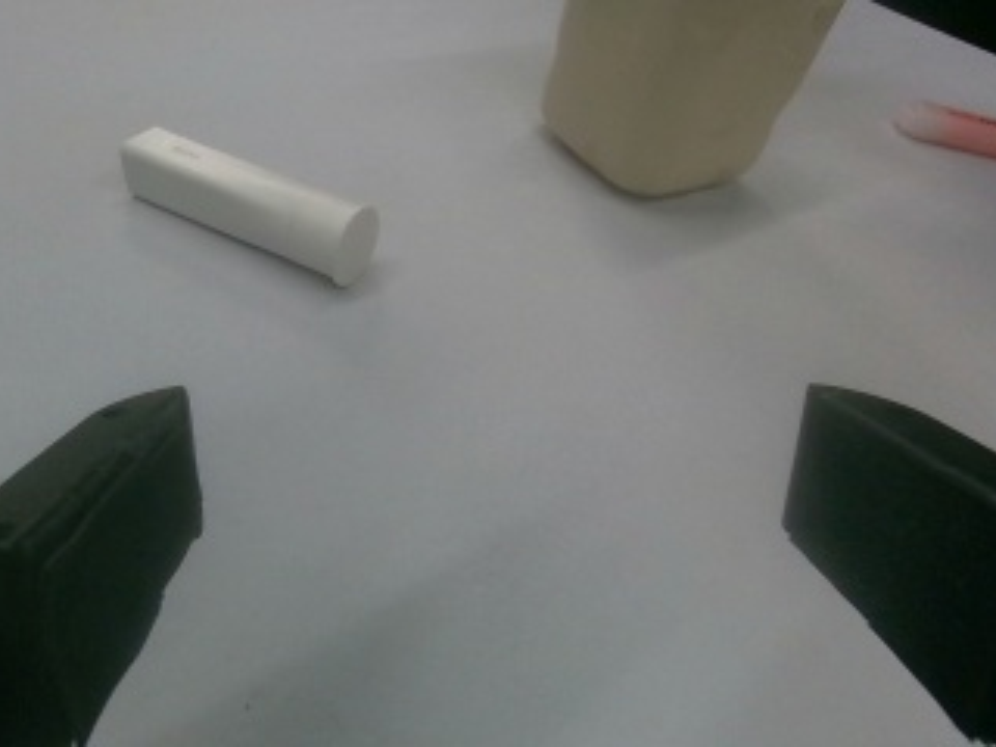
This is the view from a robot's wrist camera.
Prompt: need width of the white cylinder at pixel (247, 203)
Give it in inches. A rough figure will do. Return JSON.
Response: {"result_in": 1}

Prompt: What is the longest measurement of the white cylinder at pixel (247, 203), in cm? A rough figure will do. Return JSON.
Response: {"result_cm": 9}

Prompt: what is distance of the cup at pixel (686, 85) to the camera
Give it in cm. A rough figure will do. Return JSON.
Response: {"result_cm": 24}

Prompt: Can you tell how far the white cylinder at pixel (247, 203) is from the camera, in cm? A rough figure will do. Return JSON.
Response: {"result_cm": 21}

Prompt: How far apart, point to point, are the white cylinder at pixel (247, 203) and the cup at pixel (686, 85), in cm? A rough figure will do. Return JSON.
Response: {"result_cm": 16}

